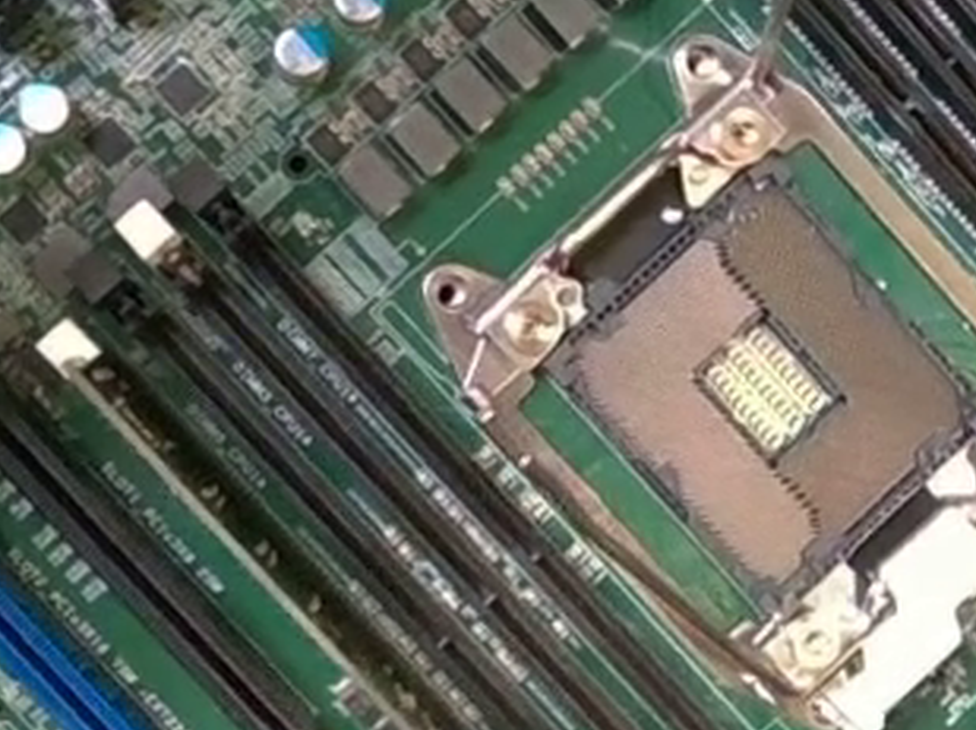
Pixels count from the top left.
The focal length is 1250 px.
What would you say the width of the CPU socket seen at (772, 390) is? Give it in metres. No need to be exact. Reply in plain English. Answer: The true width of the CPU socket seen at (772, 390) is 0.09 m.
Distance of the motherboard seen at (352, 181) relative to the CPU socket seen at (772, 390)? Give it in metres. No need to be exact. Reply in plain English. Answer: The direct distance between the CPU socket seen at (772, 390) and the motherboard seen at (352, 181) works out to 0.08 m.
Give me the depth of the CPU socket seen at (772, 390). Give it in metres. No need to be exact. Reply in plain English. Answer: The CPU socket seen at (772, 390) sits 0.21 m from the camera.
